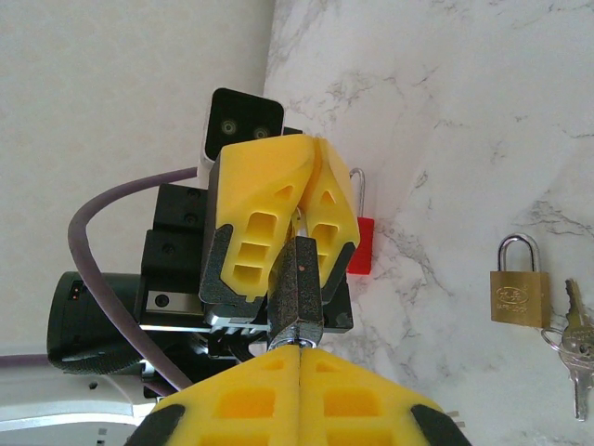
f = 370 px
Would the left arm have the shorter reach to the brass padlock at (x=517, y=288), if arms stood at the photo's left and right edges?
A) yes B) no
B
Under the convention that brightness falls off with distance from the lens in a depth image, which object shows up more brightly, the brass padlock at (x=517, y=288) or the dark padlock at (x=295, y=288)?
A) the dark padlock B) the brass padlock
A
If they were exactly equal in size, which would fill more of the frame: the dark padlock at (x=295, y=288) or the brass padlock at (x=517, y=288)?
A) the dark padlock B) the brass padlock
A
